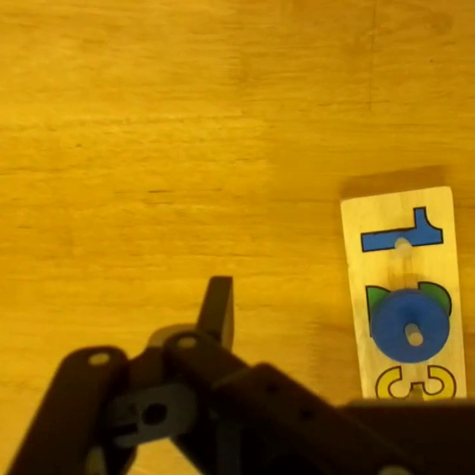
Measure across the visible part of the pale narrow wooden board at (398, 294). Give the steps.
Physical size ≈ 5.5 cm
Opposite edges: (351, 298), (459, 289)
Apparent size = √((459 - 351)² + (298 - 289)²) = 108 px
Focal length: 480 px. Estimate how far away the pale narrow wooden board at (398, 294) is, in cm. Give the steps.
Depth = focal length · physical size / apparent size = 480 · 5.5 / 108 = 24.4 cm
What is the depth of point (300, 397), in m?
0.088
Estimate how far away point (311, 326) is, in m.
0.265
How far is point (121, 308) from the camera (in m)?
0.274
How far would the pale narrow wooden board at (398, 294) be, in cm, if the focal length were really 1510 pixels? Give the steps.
Depth = focal length · physical size / apparent size = 1510 · 5.5 / 108 = 76.9 cm
